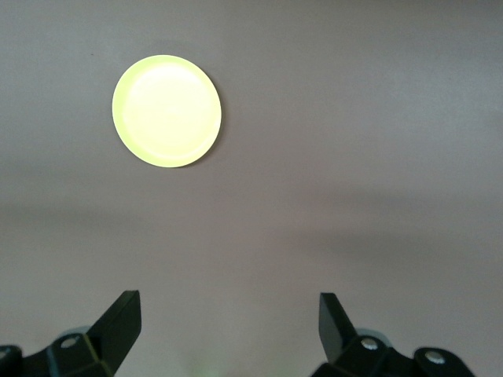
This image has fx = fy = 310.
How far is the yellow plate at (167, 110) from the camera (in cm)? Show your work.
Real span ≈ 18.6 cm
Edges: (167, 55), (167, 166)
Span in pixels = 166 − 55 = 111 px
Distance from the camera = focal length × real span / span in pixels = 310 × 18.6 / 111 = 51.9 cm
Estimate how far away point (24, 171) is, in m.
0.556
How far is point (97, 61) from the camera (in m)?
0.511
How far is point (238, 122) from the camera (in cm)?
53.1
